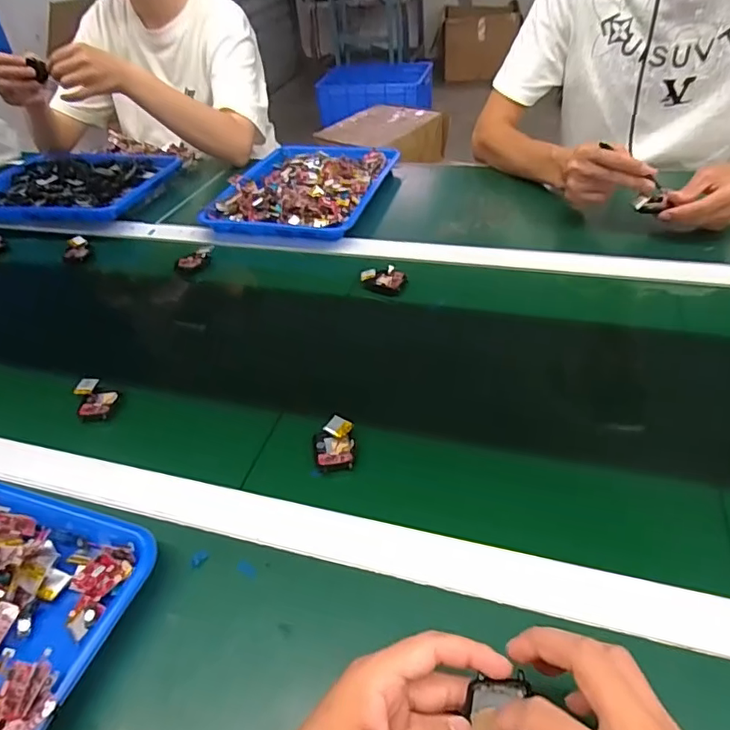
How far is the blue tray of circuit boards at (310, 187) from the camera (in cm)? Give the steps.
Edges: (198, 219), (399, 155)
Actual size ~ 33.8 cm
Size in pixels = sqrt((399 - 198)**2 + (219 - 155)**2) = 211 px
Focal length ~ 540 px
Depth = focal length * actual size / size in pixels = 540 * 33.8 / 211 = 86.5 cm
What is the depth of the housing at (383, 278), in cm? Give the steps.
Edges: (361, 272), (405, 285)
Actual size ~ 6.0 cm
Size in pixels = sqrt((405 - 361)**2 + (285 - 272)**2) = 46 px
Depth = focal length * actual size / size in pixels = 540 * 6.0 / 46 = 70.4 cm
